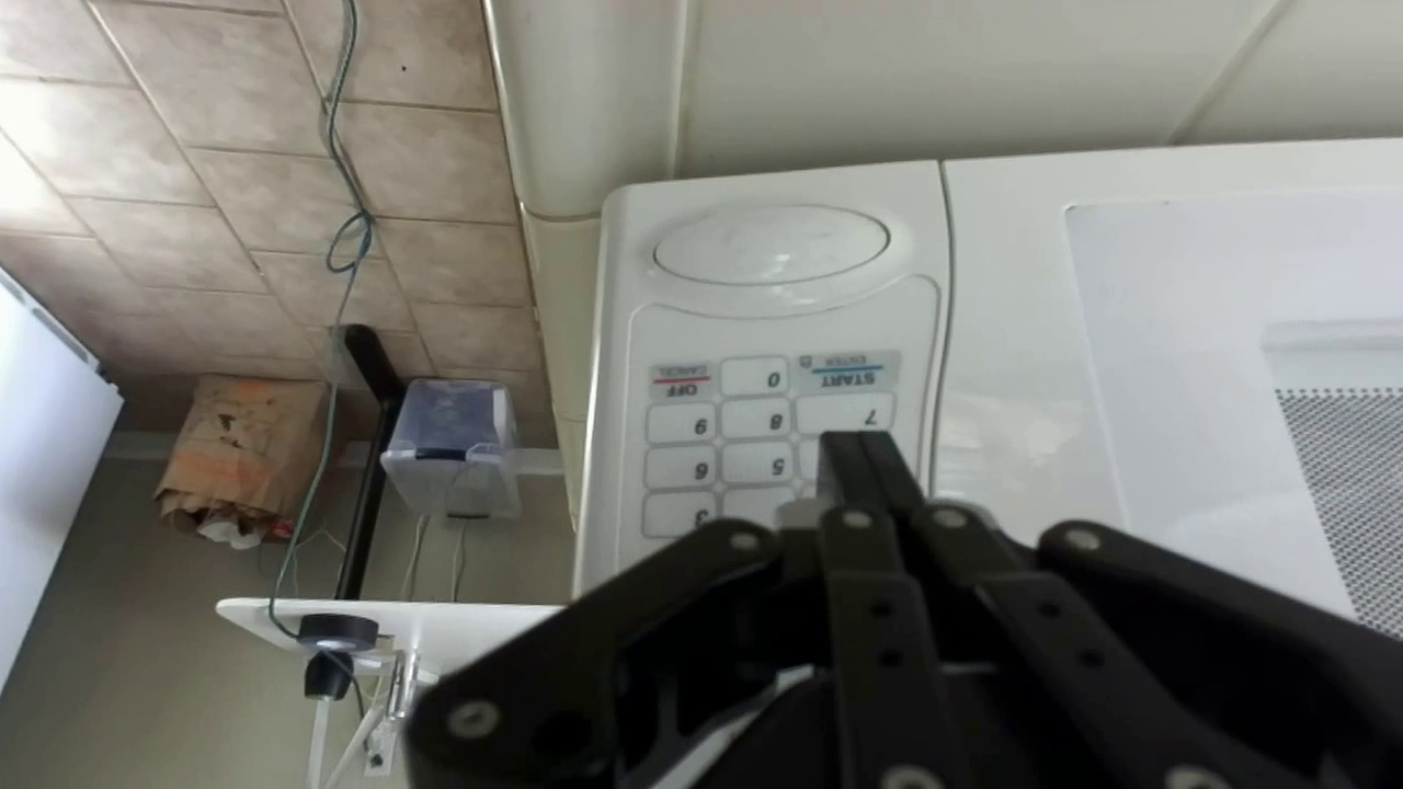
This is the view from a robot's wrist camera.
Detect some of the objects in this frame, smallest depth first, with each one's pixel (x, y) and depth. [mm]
- white microwave oven: [1197, 353]; 196 mm
- white refrigerator: [58, 414]; 2004 mm
- black pole: [362, 343]; 2042 mm
- brown paper bag: [248, 450]; 2129 mm
- clear plastic container: [451, 446]; 2175 mm

